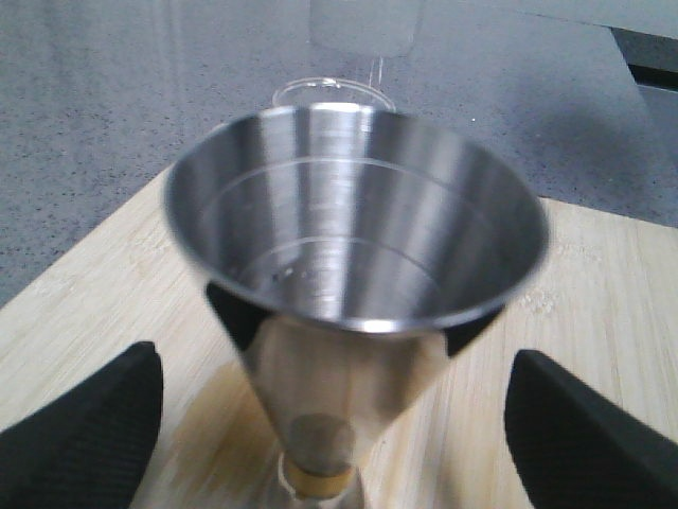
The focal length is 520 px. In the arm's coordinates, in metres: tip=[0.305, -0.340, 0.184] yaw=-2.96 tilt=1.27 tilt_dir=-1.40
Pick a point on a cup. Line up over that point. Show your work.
Cup: at (351, 233)
Spot straight below the gripper: (337, 381)
Error right in the image: about 0.000 m
Error up in the image: about 0.007 m
Image right, in the arm's axes = (cos(yaw), sin(yaw)) = (cos(-2.96), sin(-2.96)) = (-0.984, -0.181)
Image up, in the arm's axes = (-sin(yaw), cos(yaw)) = (0.181, -0.984)
Move = error right * image right + error up * image up = 0.000 * (-0.984, -0.181) + 0.007 * (0.181, -0.984) = (0.001, -0.007) m
Target = tip + move = (0.305, -0.340) + (0.001, -0.007) = (0.306, -0.347) m
Distance to move = sqrt(0.001^2 + (-0.007)^2) = 0.007 m
Lined up to begin with (within 0.02 m)? 0.007 < 0.02, so yes
